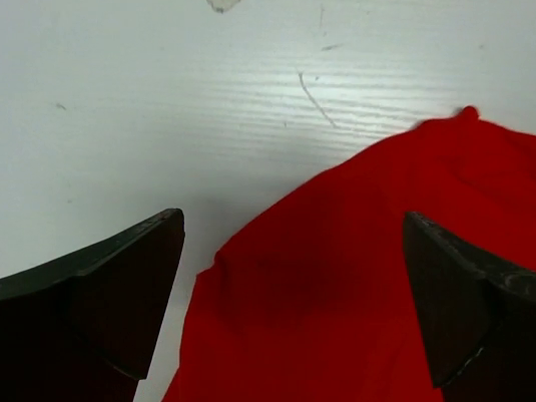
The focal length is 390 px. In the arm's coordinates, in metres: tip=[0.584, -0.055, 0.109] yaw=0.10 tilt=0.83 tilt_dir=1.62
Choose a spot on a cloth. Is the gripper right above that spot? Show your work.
Cloth: at (303, 321)
Going straight down, the gripper lands at: (290, 194)
Gap right in the image ≈ 0.007 m
Gap up in the image ≈ -0.079 m
Image right, in the arm's axes = (cos(yaw), sin(yaw)) = (cos(0.10), sin(0.10)) = (0.995, 0.100)
Image up, in the arm's axes = (-sin(yaw), cos(yaw)) = (-0.100, 0.995)
Move = gap right × image right + gap up × image up = 0.007 × (0.995, 0.100) + (-0.079) × (-0.100, 0.995) = (0.015, -0.078) m
New position = tip + move = (0.584, -0.055) + (0.015, -0.078) = (0.599, -0.133) m
Length of the move = √(0.015² + (-0.078)²) = 0.079 m
Lined up (within 0.02 m)? 0.079 ≥ 0.02, so no
